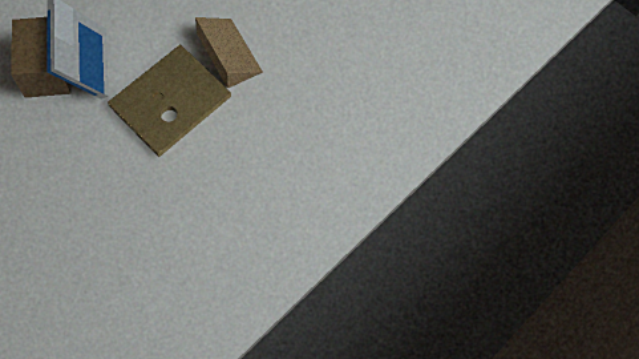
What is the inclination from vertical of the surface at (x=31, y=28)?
90 deg.
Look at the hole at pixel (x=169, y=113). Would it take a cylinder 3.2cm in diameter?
No.
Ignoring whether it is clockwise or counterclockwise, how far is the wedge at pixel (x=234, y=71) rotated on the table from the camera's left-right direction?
60 deg.
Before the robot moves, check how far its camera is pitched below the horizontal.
69 deg.
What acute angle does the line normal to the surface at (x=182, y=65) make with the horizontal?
90 deg.
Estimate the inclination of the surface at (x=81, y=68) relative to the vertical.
31 deg.
